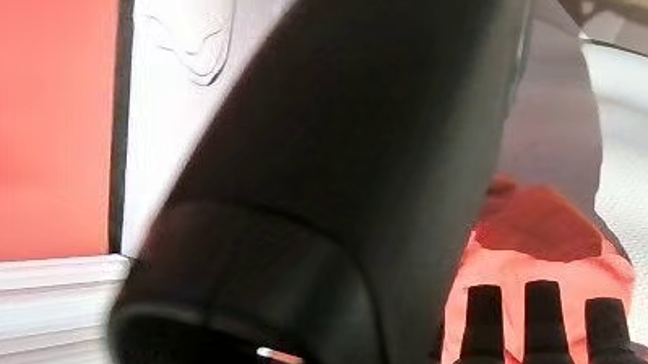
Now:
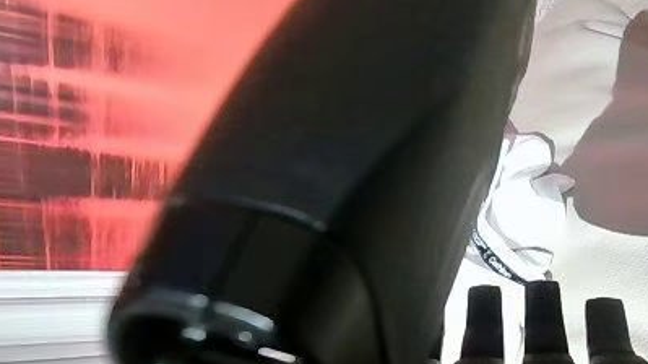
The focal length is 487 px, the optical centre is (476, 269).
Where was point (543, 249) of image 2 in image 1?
hidden
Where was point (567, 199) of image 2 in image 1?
hidden
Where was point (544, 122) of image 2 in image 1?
hidden
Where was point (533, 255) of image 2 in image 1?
hidden
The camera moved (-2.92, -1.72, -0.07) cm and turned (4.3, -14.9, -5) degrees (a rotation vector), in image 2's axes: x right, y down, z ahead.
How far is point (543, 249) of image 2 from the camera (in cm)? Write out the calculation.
In image 1: hidden, so can't triangulate
Estimated depth ≈ 40.5 cm
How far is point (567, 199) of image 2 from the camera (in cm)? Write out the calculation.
In image 1: hidden, so can't triangulate
Estimated depth ≈ 41.7 cm
